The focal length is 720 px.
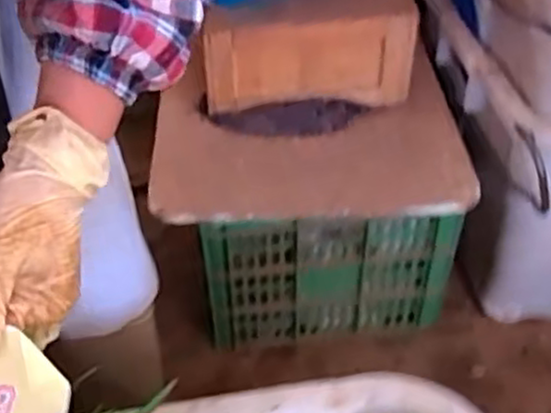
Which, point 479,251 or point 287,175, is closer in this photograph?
point 287,175

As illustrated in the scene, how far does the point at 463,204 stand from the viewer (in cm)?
82.4

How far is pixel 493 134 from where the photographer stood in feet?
3.007

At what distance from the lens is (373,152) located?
91.8 centimetres

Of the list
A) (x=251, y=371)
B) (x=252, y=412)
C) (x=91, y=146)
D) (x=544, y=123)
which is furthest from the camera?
(x=251, y=371)

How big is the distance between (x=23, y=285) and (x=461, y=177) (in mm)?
609

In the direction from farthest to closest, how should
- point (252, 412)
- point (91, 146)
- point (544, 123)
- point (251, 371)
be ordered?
1. point (251, 371)
2. point (544, 123)
3. point (252, 412)
4. point (91, 146)

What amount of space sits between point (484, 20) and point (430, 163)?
7.18 inches

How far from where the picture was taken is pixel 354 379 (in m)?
0.545

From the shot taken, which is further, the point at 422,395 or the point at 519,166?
the point at 519,166

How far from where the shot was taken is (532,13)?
2.629 feet

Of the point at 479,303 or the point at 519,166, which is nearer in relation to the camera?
the point at 519,166

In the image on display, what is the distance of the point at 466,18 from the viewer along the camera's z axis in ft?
3.089

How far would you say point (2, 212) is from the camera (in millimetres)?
341

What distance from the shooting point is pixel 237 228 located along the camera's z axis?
857mm

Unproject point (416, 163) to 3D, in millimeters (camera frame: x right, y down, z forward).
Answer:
(162, -49, 885)

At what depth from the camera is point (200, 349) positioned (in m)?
0.991

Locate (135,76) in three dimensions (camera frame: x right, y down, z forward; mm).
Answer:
(-74, -69, 376)

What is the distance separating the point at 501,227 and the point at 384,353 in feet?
0.721

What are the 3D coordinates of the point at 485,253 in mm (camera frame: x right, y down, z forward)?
(269, 62, 993)

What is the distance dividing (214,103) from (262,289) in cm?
24.8

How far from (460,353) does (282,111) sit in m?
0.409

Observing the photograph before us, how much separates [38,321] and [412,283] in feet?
2.238
